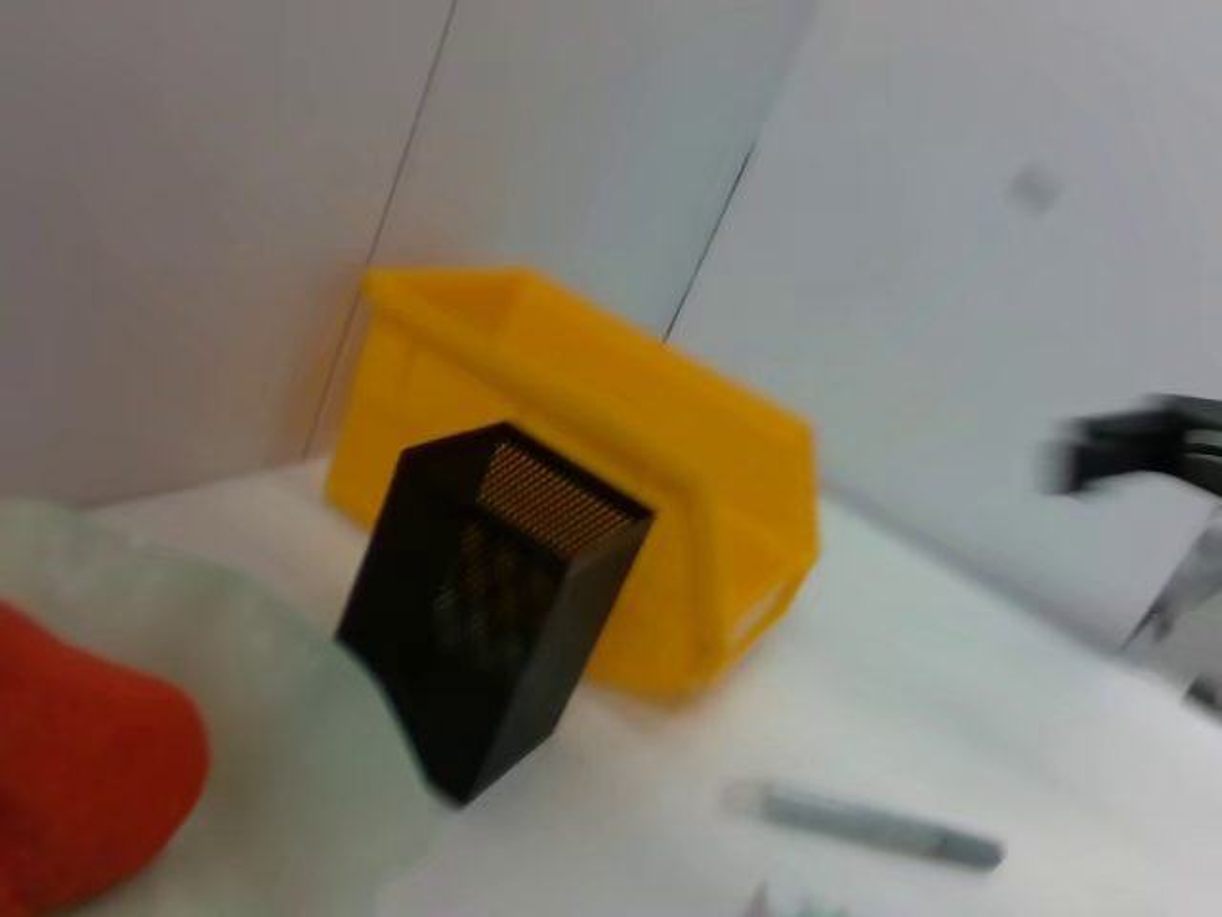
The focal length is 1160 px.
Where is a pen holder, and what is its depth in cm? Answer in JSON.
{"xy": [503, 549], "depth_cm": 37.8}
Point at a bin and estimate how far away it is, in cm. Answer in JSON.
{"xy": [468, 348], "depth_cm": 48.9}
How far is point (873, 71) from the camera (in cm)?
81.2
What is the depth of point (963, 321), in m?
0.811
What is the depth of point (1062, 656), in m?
0.756
